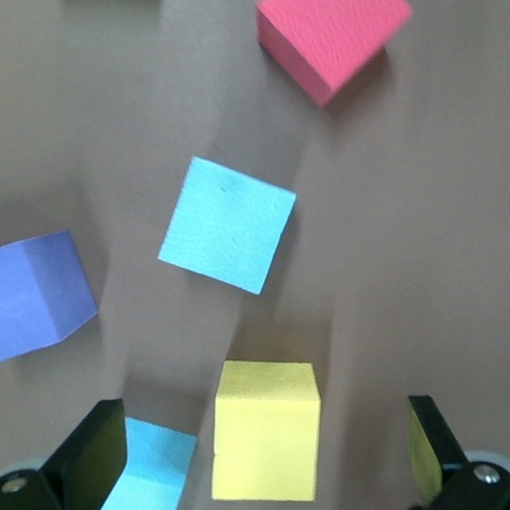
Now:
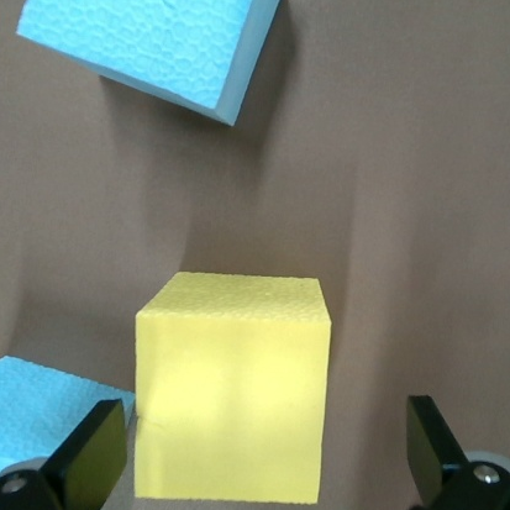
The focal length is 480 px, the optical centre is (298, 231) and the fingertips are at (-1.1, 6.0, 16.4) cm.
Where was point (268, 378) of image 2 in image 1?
[285, 431]
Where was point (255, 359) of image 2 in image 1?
[278, 421]
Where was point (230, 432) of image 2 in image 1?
[263, 462]
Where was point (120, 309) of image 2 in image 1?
[189, 382]
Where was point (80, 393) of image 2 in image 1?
[165, 437]
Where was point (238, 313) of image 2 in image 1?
[269, 395]
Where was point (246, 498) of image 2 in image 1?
[274, 498]
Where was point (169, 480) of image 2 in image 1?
[231, 489]
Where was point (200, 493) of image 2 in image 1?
[248, 496]
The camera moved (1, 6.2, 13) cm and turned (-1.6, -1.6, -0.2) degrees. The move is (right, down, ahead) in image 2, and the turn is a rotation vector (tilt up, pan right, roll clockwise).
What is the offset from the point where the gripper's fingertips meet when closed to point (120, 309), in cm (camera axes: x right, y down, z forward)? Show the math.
In image 1: (189, 382)
Lens distortion: small
Without the rotation = (189, 382) rotated by (1.6, 1.6, 0.2) degrees = (203, 366)
Shift in x = 203 - 120 = 83 px
Pixels from centre = 203 - 298 = -95 px
Depth = (focal length * move right - pixels from centre * move ahead) / shift = (480 * 1 - (-95) * 13) / 83 = (480 - (-1235)) / 83 = 1715 / 83 = 20.7 cm
Right of the camera = (x - centre x) * depth / focal length = (120 - 298) * 20.7 / 480 = -7.7 cm
Down from the camera = (y - centre y) * depth / focal length = (309 - 231) * 20.7 / 480 = 3.4 cm
From the fingertips = (right, down, depth) - fingertips = (-7.7, 3.4, 20.7) - (-1.1, 6.0, 16.4) = (-6.6, -2.6, 4.3) cm
Between the fingers? no
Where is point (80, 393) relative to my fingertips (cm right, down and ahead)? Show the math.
In image 1: (165, 437)
Lens distortion: small
Without the rotation = (165, 437) rotated by (1.6, 1.6, 0.2) degrees = (180, 419)
Shift in x = 180 - 80 = 100 px
Pixels from centre = 180 - 298 = -118 px
Depth = (focal length * move right - pixels from centre * move ahead) / shift = (480 * 1 - (-118) * 13) / 100 = (480 - (-1534)) / 100 = 2014 / 100 = 20.1 cm
Right of the camera = (x - centre x) * depth / focal length = (80 - 298) * 20.1 / 480 = -9.1 cm
Down from the camera = (y - centre y) * depth / focal length = (393 - 231) * 20.1 / 480 = 6.8 cm
From the fingertips = (right, down, depth) - fingertips = (-9.1, 6.8, 20.1) - (-1.1, 6.0, 16.4) = (-8.0, 0.8, 3.7) cm
Between the fingers? no
